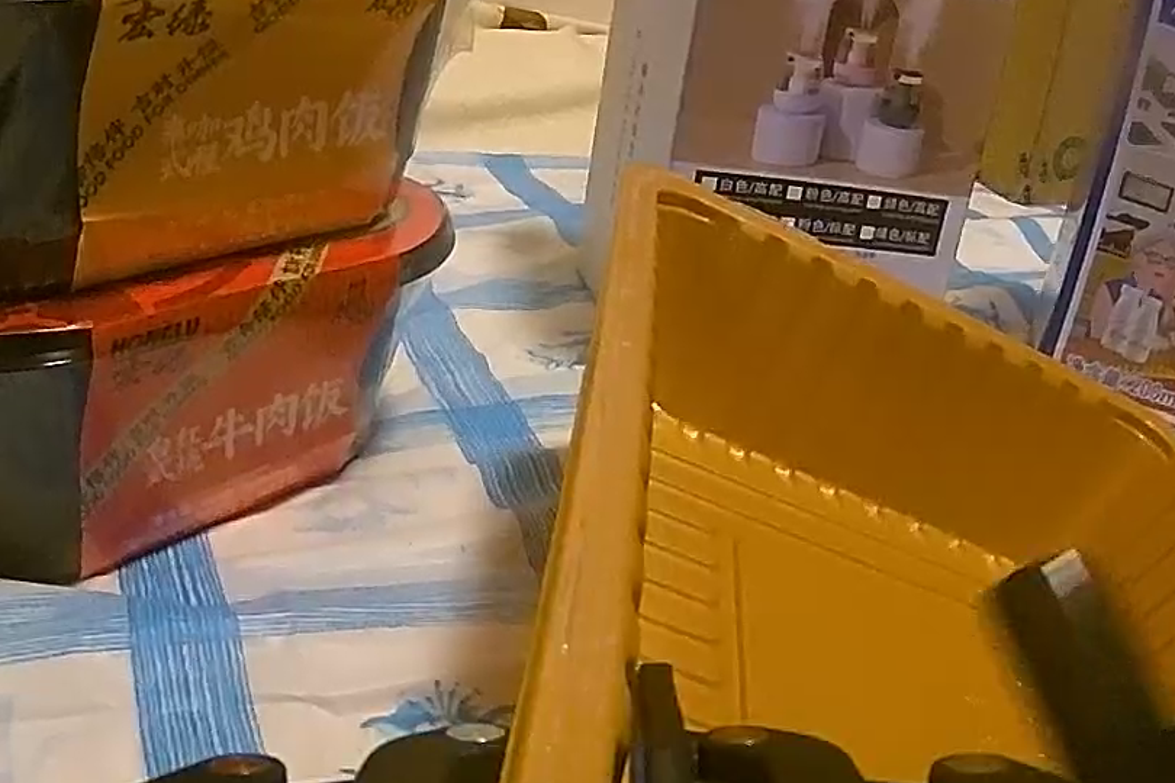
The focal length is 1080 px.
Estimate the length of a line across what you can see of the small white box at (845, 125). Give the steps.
Physical span ≈ 15.9 cm
Edge pixels: (604, 88), (981, 146)
Apparent span = √((981 − 604)² + (146 − 88)²) = 381 px
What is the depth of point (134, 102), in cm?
23.0
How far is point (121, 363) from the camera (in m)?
0.249
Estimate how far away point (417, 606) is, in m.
0.296
